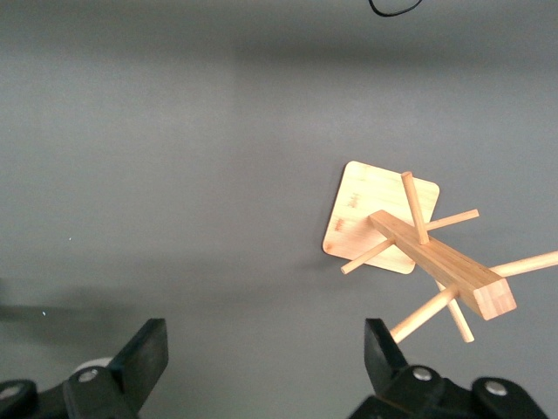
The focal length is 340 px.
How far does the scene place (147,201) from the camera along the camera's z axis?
1.913 feet

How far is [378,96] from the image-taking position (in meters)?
0.551

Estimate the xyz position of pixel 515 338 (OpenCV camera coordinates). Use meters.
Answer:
(0.422, 0.229, 0.601)

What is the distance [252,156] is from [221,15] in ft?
0.759

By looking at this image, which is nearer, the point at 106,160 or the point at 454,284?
the point at 454,284

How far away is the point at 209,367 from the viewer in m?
0.622

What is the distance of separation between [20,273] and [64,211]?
0.145 m

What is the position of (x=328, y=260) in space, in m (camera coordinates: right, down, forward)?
(0.082, 0.087, 0.590)

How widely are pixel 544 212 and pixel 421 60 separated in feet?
1.090

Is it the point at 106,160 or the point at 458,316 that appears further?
the point at 106,160

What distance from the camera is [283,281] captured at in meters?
0.597

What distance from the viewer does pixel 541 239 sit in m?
0.576

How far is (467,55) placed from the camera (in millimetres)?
540

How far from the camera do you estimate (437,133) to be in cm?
55.7

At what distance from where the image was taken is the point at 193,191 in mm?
579

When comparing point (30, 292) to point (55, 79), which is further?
point (30, 292)

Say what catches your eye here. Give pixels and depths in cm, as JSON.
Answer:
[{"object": "peg rack", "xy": [422, 238], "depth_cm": 34.7}]

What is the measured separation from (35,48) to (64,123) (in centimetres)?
12.7
